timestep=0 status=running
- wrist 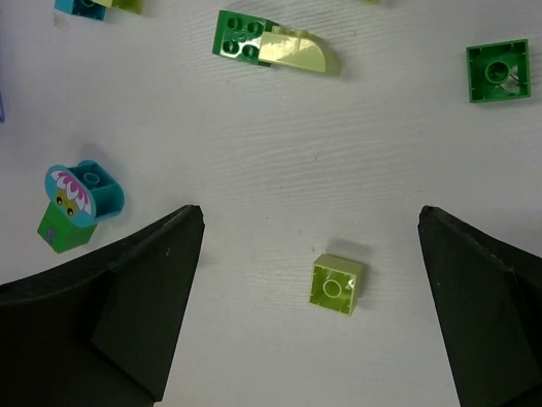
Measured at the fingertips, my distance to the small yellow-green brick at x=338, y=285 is 14.5cm.
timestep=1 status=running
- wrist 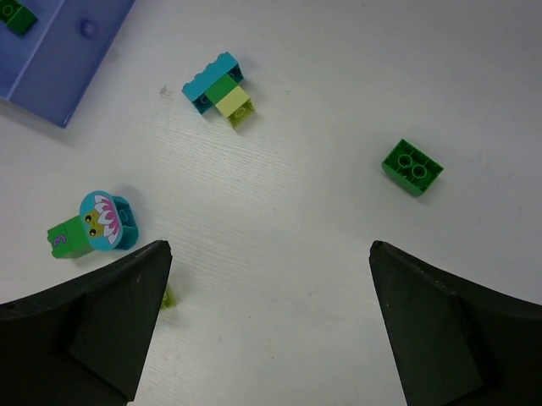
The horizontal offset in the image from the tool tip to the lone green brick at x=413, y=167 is 13.6cm right.
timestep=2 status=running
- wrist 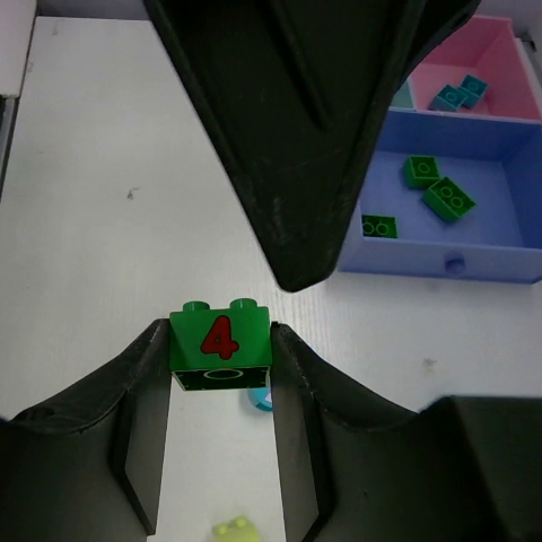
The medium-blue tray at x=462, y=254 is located 36.0cm from the end effector's fingertips.
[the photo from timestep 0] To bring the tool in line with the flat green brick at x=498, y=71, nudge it right.
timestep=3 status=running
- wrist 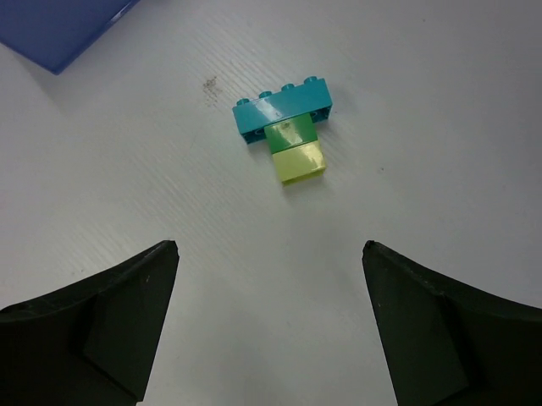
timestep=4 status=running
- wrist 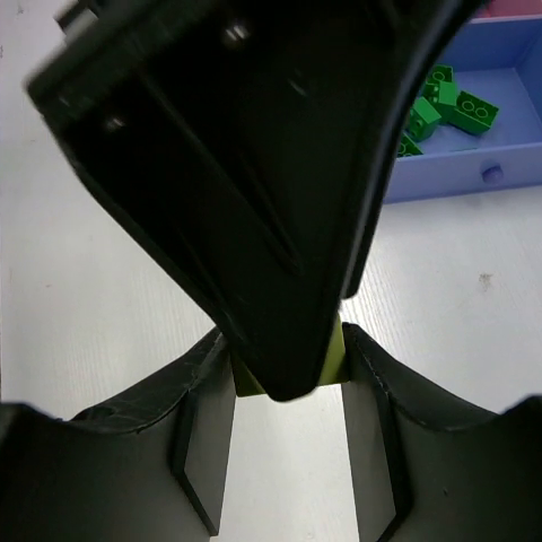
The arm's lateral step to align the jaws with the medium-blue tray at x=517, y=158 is 21.2cm right.
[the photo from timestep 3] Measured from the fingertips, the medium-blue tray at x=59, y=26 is 22.4cm away.
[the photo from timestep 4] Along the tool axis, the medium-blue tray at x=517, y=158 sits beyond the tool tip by 26.8cm.
